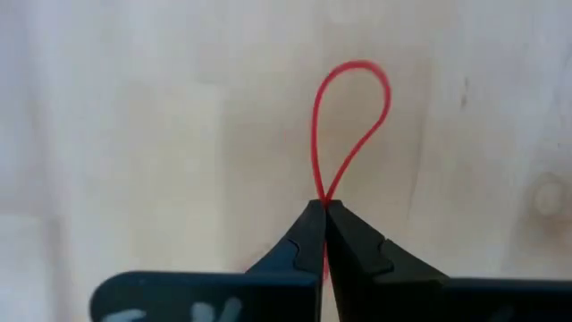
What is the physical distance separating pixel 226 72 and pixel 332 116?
5.2cm

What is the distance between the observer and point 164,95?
0.451 feet

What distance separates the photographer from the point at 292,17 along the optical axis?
0.12m

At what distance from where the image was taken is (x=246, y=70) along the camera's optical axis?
13.0 cm

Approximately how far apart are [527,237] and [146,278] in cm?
15.8

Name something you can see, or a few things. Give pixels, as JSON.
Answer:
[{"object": "red rubber band", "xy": [351, 125]}]

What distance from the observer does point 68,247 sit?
6.56 inches

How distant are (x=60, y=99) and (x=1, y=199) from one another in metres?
0.07

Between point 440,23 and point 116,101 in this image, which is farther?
point 116,101

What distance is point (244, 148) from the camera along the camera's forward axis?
0.14 meters

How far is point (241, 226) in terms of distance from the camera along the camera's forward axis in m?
0.15

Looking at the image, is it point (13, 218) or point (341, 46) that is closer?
point (341, 46)

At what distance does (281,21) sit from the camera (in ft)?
0.40

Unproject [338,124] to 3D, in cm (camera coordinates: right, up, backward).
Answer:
(2.2, 1.8, -12.9)

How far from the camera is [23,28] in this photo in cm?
13.9

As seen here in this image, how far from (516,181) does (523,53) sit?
0.173ft

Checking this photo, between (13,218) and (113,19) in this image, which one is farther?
(13,218)

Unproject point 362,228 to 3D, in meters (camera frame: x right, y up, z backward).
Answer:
(0.021, -0.018, -0.080)
